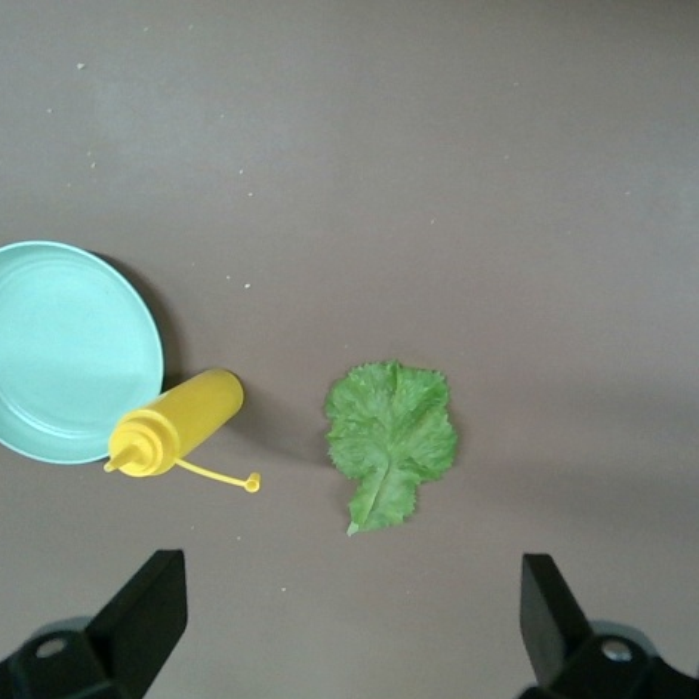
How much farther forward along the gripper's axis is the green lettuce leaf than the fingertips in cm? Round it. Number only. 34
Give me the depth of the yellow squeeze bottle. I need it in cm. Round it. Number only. 37
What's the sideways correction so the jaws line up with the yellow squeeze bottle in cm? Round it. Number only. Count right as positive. -15
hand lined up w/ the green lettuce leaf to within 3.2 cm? No.
